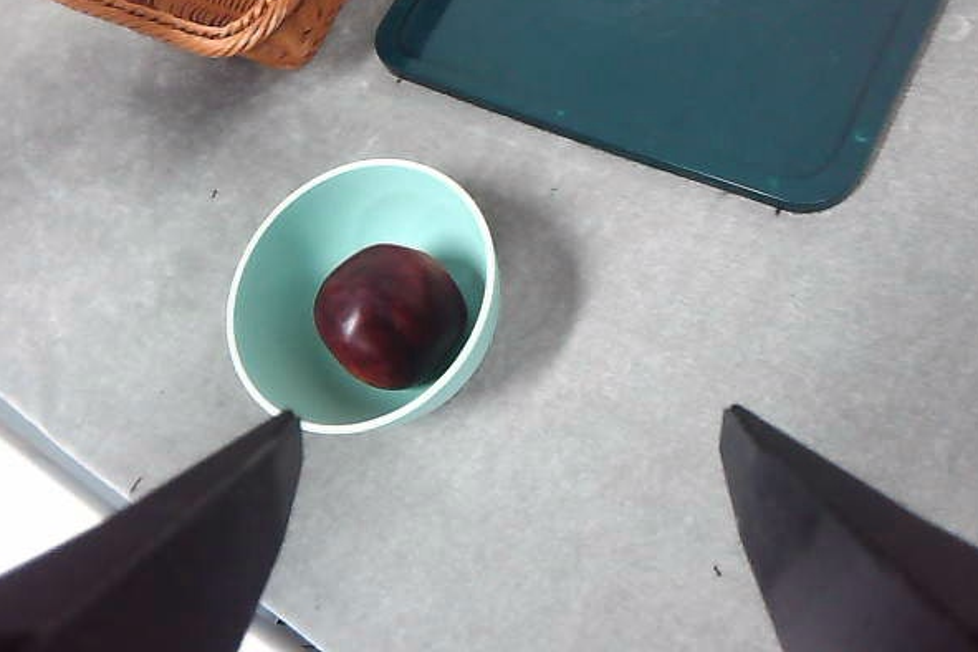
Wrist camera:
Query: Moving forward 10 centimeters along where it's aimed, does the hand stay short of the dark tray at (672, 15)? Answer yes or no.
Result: yes
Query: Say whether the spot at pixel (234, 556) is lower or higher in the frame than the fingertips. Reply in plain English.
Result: In the frame, the spot at pixel (234, 556) appears lower than the fingertips.
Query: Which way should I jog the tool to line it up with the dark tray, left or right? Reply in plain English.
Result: From what I can see, right.
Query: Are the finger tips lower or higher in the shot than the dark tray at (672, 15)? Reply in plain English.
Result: The finger tips are lower in the shot.
